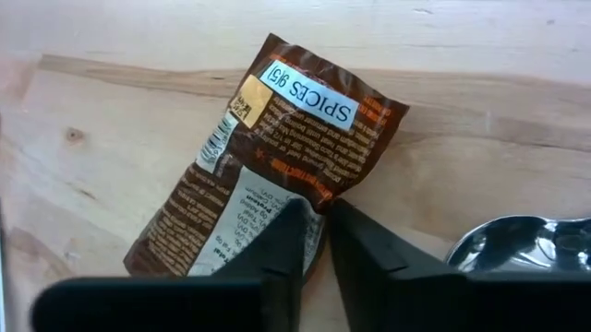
(1) Depth reading at the surface at column 542, row 150?
1. 0.021 m 2. 0.044 m 3. 0.010 m 4. 0.094 m
Solution: 4
(2) does the surface at column 238, row 285 exceed 0.05 m in distance from the camera
1. No 2. Yes
Solution: 1
(3) what depth is the surface at column 309, row 98 at
1. 0.102 m 2. 0.208 m
Solution: 1
